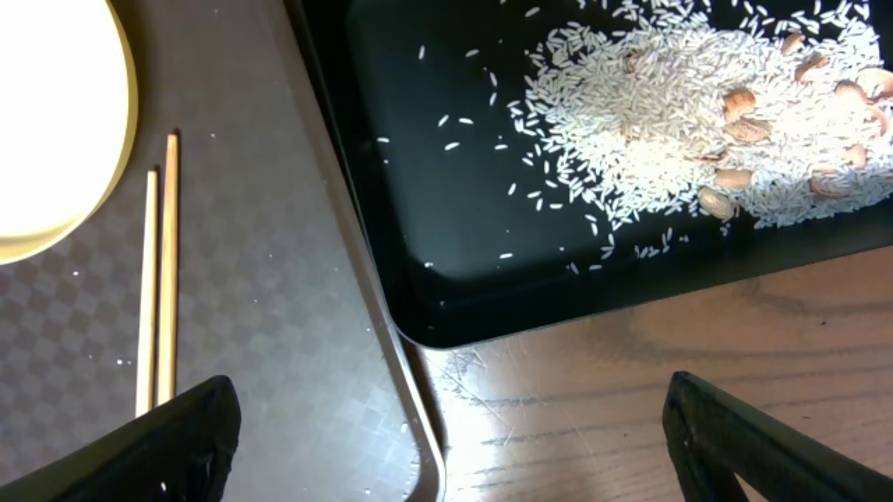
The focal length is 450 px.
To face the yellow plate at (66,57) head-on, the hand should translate 0.196 meters to the left and 0.065 meters up.
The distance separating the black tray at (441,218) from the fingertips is 0.154 meters.
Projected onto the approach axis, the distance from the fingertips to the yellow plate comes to 0.179 meters.
